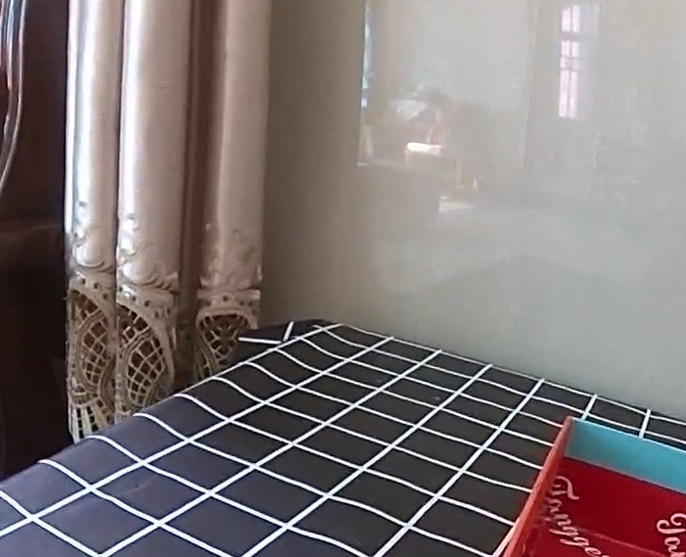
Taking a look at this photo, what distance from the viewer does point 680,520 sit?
323 mm

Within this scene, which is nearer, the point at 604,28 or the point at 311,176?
the point at 604,28

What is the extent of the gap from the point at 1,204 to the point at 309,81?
320mm

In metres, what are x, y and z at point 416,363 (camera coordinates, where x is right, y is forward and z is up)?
(0.058, 0.572, -0.065)

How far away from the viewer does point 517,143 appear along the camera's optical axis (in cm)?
59.4

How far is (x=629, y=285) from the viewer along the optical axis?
0.563 meters

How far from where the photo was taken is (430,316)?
645 mm

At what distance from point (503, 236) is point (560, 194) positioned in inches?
2.41

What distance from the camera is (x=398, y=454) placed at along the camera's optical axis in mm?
412

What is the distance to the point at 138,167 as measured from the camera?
577 millimetres

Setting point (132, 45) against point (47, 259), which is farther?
point (47, 259)

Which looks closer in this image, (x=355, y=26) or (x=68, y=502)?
(x=68, y=502)

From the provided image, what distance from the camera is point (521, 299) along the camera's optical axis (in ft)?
1.990

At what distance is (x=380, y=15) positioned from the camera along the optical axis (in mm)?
632

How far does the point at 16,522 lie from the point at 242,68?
16.87 inches

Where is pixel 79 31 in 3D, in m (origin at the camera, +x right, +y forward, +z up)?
(-0.218, 0.591, 0.225)

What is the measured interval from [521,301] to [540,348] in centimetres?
4.1

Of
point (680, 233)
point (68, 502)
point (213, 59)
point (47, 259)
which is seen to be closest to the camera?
point (68, 502)

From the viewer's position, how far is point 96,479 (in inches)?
13.34

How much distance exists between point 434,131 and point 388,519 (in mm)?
379

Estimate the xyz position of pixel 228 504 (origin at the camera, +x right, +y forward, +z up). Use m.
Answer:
(-0.053, 0.334, -0.107)

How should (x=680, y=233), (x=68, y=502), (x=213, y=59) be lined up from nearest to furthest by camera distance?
(x=68, y=502) < (x=680, y=233) < (x=213, y=59)

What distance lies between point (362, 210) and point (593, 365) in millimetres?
243
